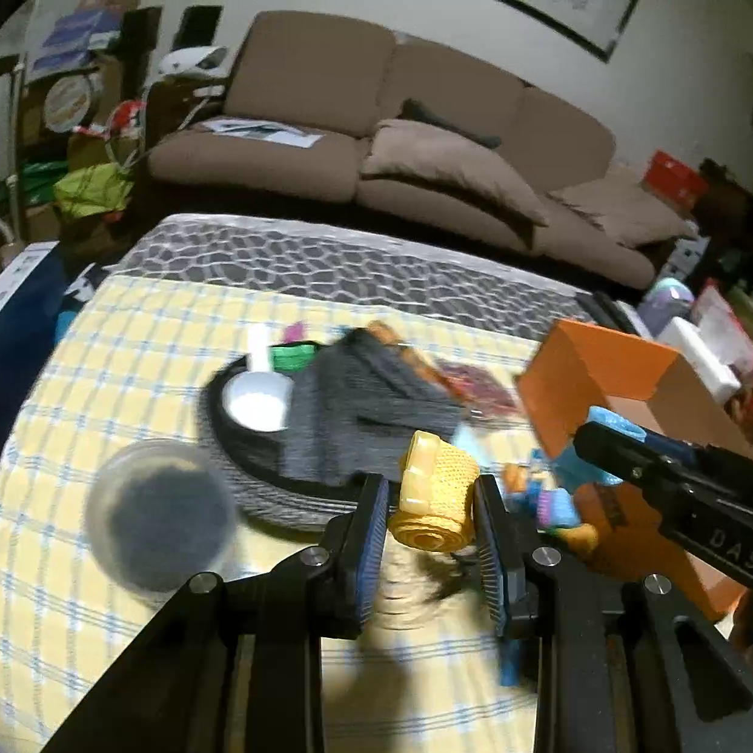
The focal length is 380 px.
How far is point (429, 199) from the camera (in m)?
0.90
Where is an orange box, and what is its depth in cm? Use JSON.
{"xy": [575, 362], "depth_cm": 31.1}
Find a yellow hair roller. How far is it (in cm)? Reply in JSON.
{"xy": [433, 520], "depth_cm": 11.2}
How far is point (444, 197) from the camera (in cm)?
90.8
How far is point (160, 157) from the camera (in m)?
0.64
